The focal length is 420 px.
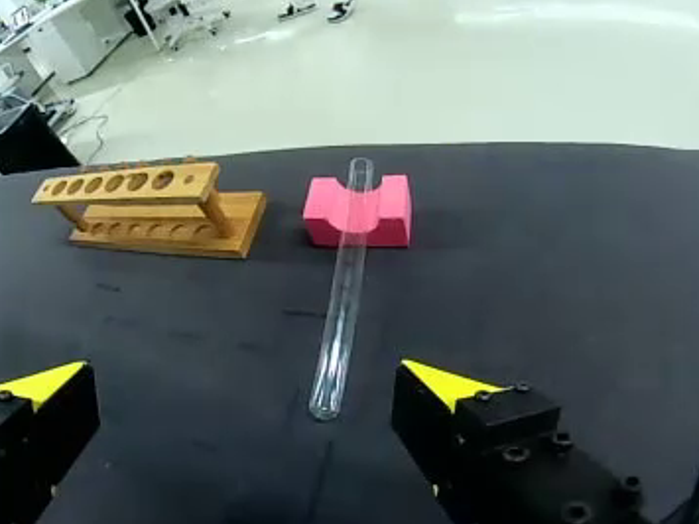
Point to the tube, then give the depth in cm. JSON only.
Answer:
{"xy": [341, 292], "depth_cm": 31.3}

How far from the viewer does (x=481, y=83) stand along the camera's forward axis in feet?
5.42

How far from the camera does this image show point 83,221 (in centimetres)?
40.7

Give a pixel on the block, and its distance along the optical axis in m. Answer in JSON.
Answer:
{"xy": [392, 213], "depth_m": 0.300}

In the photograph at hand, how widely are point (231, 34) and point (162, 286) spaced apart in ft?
9.24

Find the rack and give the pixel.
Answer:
[148, 207]

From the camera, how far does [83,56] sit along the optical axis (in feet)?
9.40

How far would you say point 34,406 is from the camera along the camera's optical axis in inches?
2.50

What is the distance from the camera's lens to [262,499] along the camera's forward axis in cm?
23.7

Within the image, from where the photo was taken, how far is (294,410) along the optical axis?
271mm

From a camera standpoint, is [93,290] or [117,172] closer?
[117,172]

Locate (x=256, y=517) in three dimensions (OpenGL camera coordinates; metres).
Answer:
(-0.050, -0.168, -0.230)

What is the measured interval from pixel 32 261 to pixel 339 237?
40.3 cm

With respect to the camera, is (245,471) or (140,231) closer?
(245,471)

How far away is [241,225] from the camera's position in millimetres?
360

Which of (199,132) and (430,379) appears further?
(199,132)

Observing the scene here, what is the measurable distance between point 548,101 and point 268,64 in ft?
4.97

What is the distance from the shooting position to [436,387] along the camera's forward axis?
96 mm

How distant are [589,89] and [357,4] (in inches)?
63.60

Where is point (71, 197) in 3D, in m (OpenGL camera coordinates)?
(-0.261, 0.058, -0.328)
